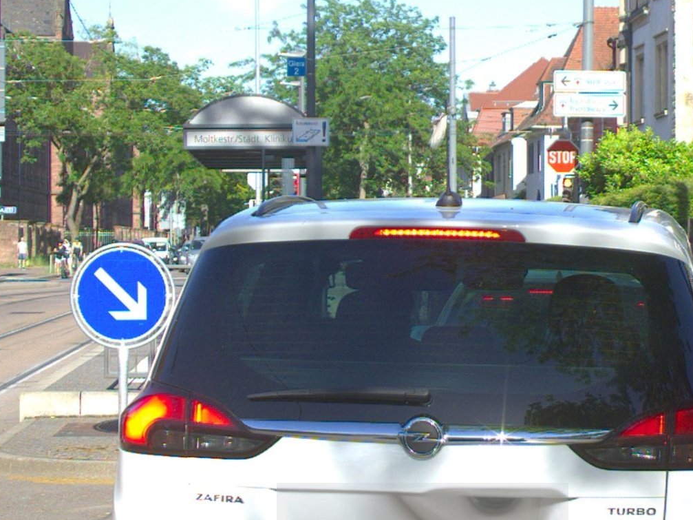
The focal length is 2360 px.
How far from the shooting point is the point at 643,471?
5759mm

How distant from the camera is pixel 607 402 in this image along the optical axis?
5836 millimetres

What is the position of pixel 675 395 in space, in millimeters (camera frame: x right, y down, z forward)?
(823, 337, 5880)

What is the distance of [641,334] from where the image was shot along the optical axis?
5.85 m

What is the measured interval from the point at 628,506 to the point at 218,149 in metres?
27.3

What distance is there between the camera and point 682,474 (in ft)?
19.1

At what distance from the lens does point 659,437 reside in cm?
580

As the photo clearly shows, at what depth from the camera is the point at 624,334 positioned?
5.85m

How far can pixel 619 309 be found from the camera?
598 cm

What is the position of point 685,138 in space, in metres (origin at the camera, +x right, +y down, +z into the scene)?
(9.88, -3.50, 68.57)

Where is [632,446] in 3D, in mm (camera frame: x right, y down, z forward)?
(715, 462, 5863)

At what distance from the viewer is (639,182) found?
191ft

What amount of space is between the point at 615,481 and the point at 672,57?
66071 millimetres

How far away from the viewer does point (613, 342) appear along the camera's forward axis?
5.78 meters

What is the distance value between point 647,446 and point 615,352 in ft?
0.82
